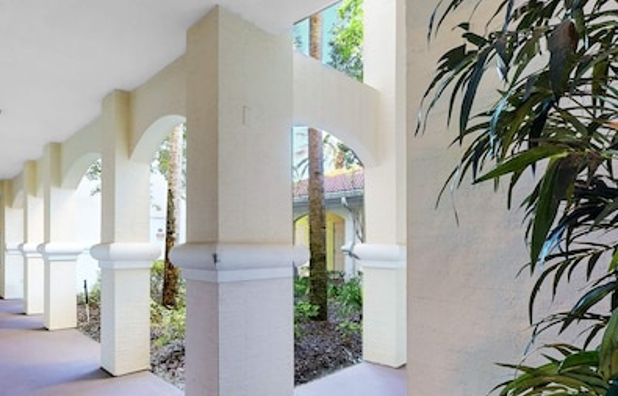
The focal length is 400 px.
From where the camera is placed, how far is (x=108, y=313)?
3.75 meters

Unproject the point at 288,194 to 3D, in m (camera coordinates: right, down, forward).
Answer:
(-0.18, -0.01, 3.18)

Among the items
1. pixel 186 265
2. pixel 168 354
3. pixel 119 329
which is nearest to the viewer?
pixel 186 265

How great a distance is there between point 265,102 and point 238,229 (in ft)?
3.14

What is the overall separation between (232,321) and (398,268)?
2.40m

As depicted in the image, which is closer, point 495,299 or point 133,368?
point 495,299

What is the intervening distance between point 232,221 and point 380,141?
8.07 ft

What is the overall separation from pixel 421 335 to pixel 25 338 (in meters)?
5.57

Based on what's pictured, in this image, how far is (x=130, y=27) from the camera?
281cm

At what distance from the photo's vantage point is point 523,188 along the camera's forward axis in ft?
4.33

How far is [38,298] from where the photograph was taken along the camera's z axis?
6.41 m

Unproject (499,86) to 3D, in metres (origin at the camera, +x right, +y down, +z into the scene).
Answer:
(0.55, -0.32, 1.38)

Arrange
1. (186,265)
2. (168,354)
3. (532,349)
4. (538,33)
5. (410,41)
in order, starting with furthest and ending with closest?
1. (168,354)
2. (186,265)
3. (410,41)
4. (532,349)
5. (538,33)

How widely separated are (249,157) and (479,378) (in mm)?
1993

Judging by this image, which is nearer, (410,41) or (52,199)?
(410,41)

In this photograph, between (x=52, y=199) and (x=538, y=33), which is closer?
(x=538, y=33)

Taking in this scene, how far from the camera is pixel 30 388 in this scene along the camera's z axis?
3.11 m

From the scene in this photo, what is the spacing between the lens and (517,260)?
1.31 metres

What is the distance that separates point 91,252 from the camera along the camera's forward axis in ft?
12.9

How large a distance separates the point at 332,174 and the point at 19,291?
8.19 metres

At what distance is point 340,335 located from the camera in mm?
5388

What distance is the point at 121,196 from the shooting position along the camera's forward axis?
3820mm

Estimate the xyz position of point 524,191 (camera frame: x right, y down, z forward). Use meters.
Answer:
(0.61, -0.01, 1.32)
